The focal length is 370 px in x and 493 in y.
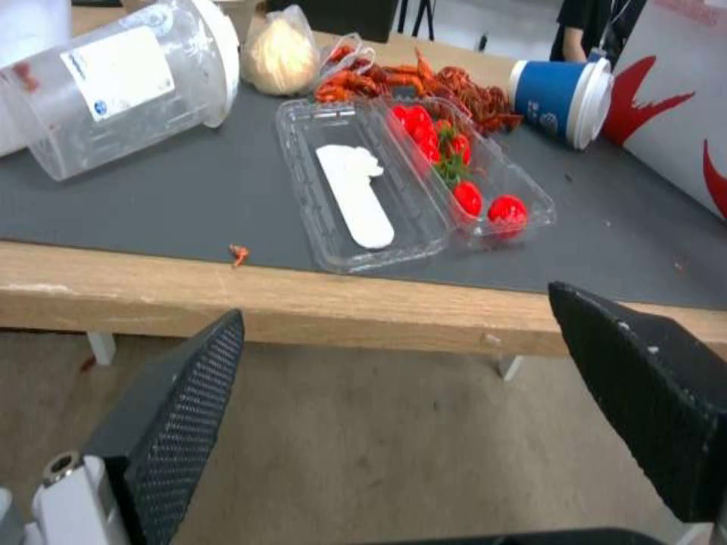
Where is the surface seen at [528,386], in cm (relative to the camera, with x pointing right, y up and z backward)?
(56.1, -27.9, -124.4)

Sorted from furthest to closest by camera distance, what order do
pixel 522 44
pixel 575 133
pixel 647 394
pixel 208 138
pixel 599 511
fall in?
pixel 522 44
pixel 599 511
pixel 575 133
pixel 208 138
pixel 647 394

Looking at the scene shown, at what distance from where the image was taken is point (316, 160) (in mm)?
338

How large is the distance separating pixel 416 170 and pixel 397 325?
12.7 centimetres

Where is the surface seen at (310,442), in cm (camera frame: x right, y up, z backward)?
(-13.9, -32.2, -94.9)

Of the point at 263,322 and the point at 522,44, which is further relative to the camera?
the point at 522,44

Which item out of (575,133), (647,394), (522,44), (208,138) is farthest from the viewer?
(522,44)

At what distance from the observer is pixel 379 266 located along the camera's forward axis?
0.251 metres

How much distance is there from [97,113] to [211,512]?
745mm

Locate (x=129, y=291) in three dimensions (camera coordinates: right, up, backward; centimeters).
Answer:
(-13.7, -0.7, -21.3)

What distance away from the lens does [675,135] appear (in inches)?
18.79

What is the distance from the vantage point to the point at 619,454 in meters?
1.148

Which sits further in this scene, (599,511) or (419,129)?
(599,511)

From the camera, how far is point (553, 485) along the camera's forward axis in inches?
40.67

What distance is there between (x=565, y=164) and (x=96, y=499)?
51.8 centimetres

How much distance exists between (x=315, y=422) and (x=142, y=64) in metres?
0.838

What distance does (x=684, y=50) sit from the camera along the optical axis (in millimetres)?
460

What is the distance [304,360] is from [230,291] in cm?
91.5

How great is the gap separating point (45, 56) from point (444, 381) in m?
1.118

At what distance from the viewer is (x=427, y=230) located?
282 mm

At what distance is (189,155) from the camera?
1.012 ft

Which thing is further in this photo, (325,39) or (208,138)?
(325,39)

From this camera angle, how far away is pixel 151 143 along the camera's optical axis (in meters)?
0.289
